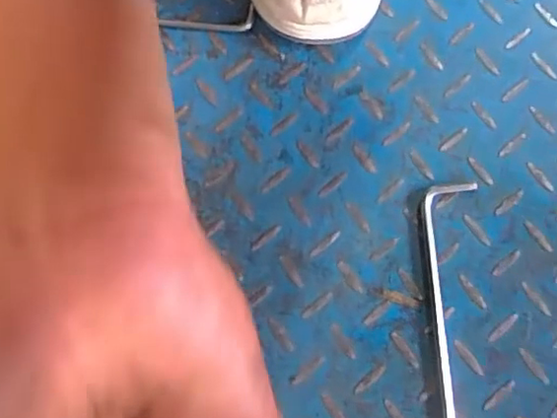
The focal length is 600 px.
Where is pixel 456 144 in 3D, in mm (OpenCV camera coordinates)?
(120, -43, 391)

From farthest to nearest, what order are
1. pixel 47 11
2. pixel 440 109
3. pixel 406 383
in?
1. pixel 440 109
2. pixel 406 383
3. pixel 47 11

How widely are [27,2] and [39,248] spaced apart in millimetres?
76

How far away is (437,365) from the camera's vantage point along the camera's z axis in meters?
0.354

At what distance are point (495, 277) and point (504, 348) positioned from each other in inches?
1.69

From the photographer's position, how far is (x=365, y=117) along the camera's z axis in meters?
0.405

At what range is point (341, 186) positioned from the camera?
400 mm

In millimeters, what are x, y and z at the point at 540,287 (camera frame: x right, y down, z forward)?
(161, 48, 353)

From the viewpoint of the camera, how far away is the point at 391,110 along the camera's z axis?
40.4 centimetres

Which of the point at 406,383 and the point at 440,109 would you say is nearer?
the point at 406,383

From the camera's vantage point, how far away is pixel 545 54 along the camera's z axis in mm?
396

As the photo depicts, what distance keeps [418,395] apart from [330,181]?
0.147 metres

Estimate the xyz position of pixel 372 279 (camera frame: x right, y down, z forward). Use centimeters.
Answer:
(6.1, 4.5, 38.1)

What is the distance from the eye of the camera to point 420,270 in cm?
37.2

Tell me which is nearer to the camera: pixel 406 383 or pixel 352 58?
pixel 406 383

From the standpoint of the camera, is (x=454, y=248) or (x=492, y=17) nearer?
(x=454, y=248)

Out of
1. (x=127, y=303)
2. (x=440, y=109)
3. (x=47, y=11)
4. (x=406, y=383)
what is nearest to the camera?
(x=127, y=303)

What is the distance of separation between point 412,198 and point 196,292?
26.5 centimetres

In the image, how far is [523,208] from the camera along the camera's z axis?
1.211 feet

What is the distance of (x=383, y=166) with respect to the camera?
0.395 meters

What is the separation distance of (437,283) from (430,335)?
0.032m

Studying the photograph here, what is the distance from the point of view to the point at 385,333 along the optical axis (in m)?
0.369
